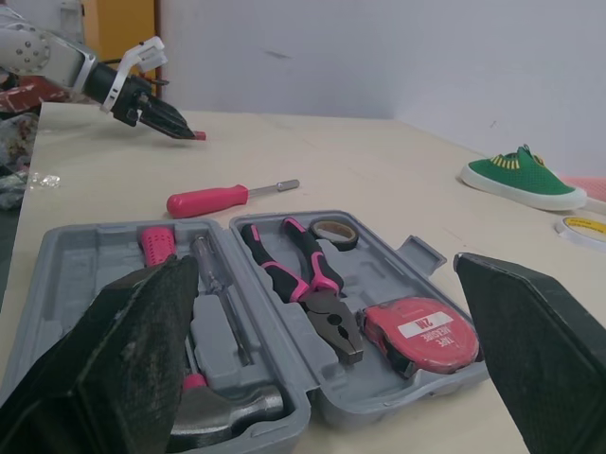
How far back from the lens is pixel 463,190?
54.6 centimetres
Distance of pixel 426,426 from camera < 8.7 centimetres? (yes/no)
no
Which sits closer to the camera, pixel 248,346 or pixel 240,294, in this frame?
pixel 248,346
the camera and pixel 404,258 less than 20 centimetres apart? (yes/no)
no
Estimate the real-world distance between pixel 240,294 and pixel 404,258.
13.3 centimetres
